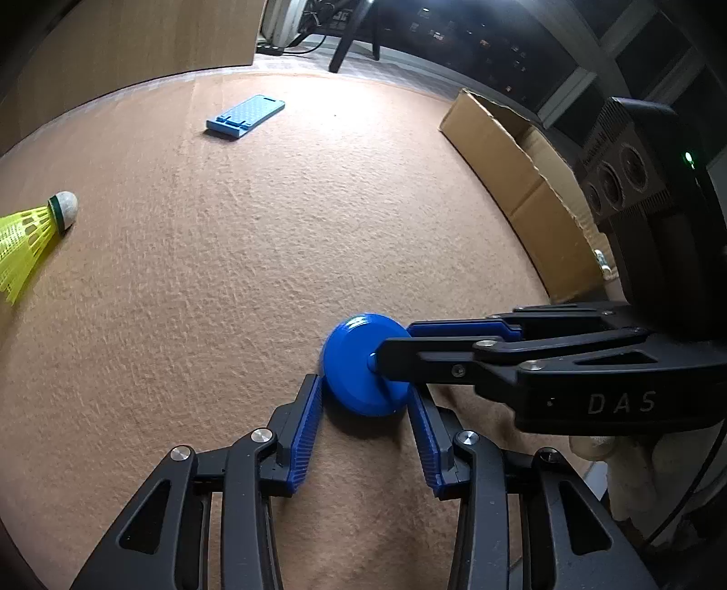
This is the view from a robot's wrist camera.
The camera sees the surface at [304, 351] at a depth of 0.139 m.
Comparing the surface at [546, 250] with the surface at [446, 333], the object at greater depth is the surface at [546, 250].
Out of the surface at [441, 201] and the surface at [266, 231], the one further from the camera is the surface at [441, 201].
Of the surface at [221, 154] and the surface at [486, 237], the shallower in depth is the surface at [221, 154].
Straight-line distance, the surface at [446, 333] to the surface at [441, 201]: 0.147 m.
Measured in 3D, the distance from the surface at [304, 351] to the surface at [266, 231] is 0.076 m.
